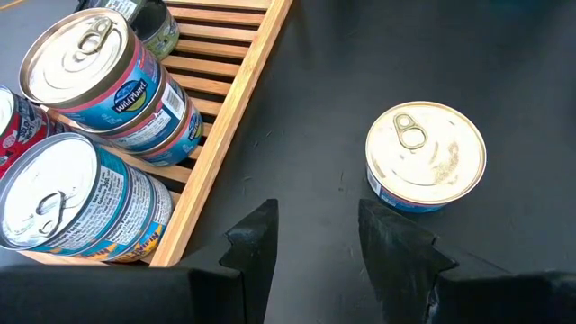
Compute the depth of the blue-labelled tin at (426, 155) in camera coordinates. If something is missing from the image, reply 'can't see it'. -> 21.2 cm.
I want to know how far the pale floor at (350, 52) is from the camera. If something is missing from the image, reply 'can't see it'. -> can't see it
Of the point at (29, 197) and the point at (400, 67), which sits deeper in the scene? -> The point at (400, 67).
